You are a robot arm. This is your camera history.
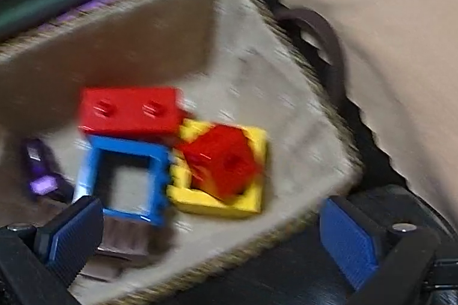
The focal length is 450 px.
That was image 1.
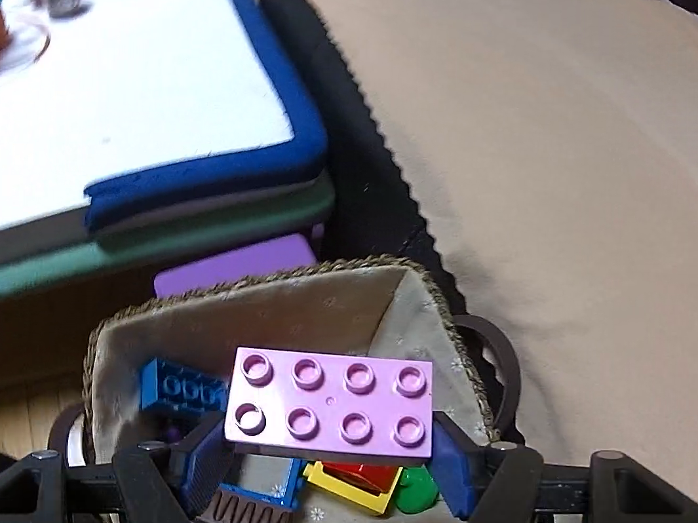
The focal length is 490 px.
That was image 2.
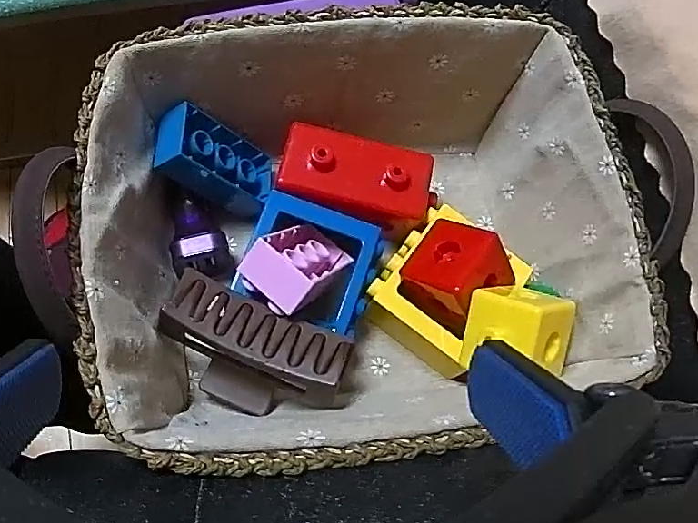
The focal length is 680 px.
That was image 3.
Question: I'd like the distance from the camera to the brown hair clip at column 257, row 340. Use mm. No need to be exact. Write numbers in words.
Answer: two hundred seventy-three millimetres

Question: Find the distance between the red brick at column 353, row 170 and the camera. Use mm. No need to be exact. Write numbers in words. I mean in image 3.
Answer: three hundred fourteen millimetres

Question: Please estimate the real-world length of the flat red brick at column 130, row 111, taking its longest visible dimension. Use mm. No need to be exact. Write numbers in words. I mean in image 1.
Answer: seventy-five millimetres

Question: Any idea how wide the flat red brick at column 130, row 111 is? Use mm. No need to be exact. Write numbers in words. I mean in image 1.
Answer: thirty-eight millimetres

